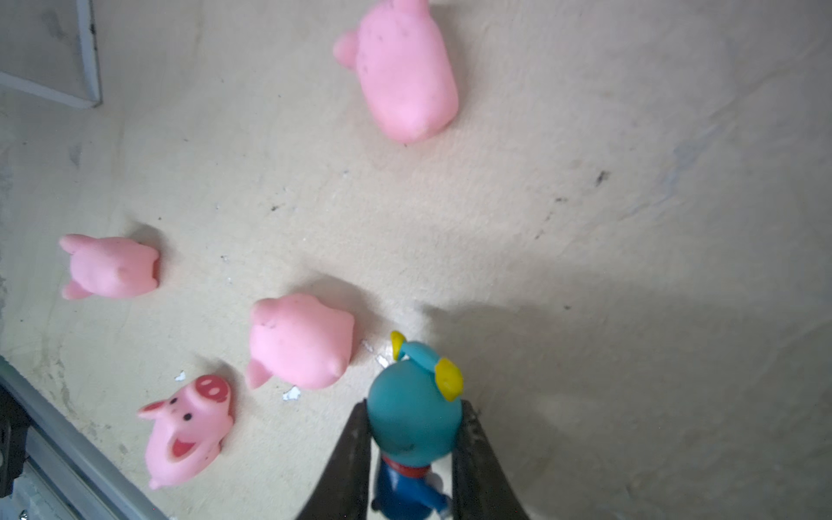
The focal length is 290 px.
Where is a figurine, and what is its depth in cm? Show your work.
Pixel: (394, 51)
Opposite edges: (364, 95), (444, 45)
Span in pixels = √((444 − 364)² + (95 − 45)²) = 94 px
Actual span ≈ 2.8 cm
Distance from the camera = focal length × actual span ÷ span in pixels = 290 × 2.8 ÷ 94 = 8.6 cm
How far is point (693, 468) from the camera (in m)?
0.085
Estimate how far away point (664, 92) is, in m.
0.086
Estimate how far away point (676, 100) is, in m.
0.085
